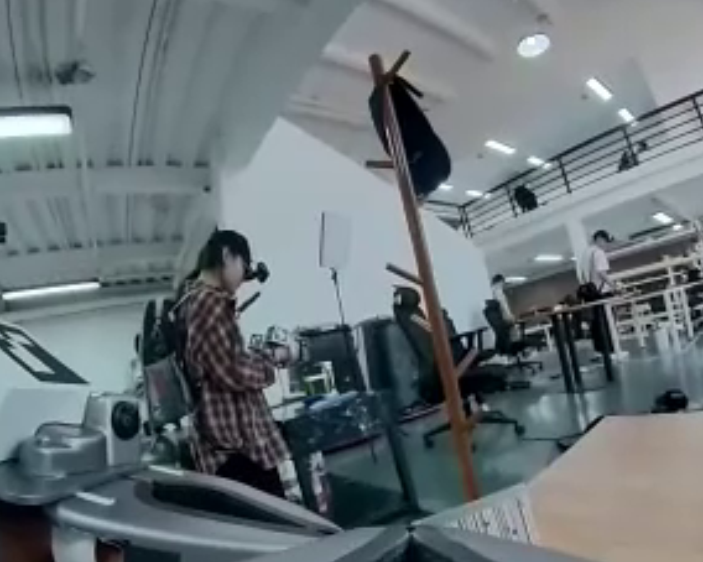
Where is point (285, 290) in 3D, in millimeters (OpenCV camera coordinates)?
(-520, 74, 2985)

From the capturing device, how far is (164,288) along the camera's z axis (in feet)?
15.885

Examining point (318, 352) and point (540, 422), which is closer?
point (540, 422)

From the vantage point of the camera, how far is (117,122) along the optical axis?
7.880ft

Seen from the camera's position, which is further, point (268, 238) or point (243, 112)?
point (268, 238)

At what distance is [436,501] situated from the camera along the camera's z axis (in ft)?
4.710

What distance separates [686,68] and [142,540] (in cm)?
730.1

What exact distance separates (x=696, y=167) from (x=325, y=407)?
6.042 meters

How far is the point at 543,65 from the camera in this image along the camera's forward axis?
5.252 metres

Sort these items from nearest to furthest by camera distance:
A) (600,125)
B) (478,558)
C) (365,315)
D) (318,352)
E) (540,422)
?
(478,558)
(540,422)
(318,352)
(365,315)
(600,125)

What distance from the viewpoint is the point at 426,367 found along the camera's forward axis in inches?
93.43

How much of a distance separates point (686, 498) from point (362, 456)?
2.282 m

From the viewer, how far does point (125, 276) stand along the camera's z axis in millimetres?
4540

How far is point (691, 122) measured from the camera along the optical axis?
4201mm

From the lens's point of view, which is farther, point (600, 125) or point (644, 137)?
point (600, 125)

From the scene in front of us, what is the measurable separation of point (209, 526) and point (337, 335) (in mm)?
2878

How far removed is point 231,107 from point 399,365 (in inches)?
99.39

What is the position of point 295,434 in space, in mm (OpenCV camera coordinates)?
(-205, 529, 1243)

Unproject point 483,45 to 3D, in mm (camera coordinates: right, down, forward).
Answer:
(1889, -3672, 5125)

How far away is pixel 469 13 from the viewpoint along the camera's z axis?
185.46 inches

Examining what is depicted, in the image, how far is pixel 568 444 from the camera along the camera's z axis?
5.322 feet

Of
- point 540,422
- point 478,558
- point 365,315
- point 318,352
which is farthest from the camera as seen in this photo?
point 365,315

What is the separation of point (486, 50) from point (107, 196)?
5417 millimetres
